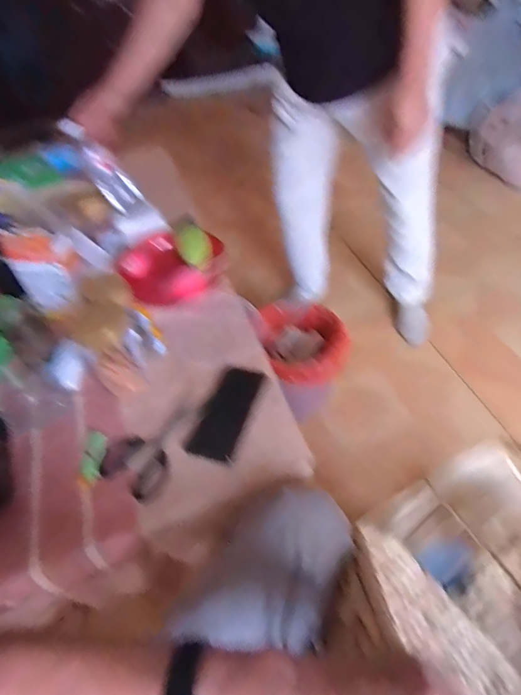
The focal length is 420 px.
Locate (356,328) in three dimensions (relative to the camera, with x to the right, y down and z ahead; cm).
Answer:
(32.6, -6.5, 142.8)

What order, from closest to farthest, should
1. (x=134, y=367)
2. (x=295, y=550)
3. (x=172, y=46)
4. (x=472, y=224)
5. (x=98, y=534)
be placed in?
(x=295, y=550), (x=98, y=534), (x=134, y=367), (x=172, y=46), (x=472, y=224)

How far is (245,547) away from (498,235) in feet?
4.468

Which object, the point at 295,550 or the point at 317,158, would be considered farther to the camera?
the point at 317,158

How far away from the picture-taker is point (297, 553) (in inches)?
17.01

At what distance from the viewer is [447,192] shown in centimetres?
152.6

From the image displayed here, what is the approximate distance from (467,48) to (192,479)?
2.083 meters

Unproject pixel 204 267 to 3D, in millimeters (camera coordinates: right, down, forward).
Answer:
(-107, -154, 808)

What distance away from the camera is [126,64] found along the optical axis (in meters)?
0.911

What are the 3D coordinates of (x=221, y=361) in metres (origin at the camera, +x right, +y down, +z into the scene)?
(-0.067, 0.024, 0.722)

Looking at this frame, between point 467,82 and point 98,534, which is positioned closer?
point 98,534

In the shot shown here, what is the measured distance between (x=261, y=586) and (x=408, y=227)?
0.981 metres

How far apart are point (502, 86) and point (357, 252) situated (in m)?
1.040

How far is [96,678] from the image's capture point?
0.292m

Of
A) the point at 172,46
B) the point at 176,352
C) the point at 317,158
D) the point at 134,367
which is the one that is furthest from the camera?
the point at 317,158

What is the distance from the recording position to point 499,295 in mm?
1281

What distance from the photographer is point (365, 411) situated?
4.514 feet

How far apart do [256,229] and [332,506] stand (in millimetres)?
1398

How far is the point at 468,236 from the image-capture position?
1.422 m

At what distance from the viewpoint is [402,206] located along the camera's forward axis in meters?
1.094

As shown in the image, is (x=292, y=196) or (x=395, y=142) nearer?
(x=395, y=142)

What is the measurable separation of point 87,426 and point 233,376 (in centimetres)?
23.7

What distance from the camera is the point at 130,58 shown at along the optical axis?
2.980ft
